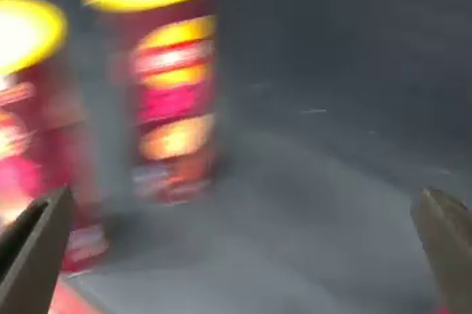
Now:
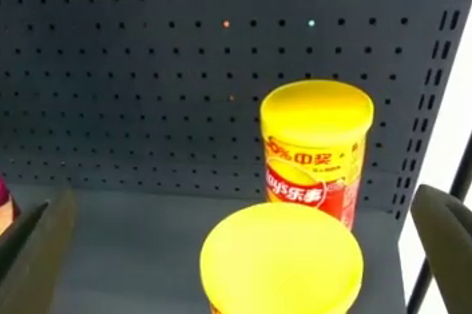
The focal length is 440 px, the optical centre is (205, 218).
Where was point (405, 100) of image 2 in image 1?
out of view
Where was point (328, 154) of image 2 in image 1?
out of view
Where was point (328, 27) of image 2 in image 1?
out of view
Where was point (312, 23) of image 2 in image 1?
out of view
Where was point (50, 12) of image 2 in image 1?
out of view
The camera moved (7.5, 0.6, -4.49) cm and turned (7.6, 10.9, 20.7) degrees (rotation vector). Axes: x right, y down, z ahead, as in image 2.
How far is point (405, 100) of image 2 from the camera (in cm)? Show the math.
In image 1: out of view, so can't triangulate
Depth by eye: about 40.1 cm
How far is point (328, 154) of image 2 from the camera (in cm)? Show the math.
In image 1: out of view, so can't triangulate
Depth by eye: about 24.6 cm
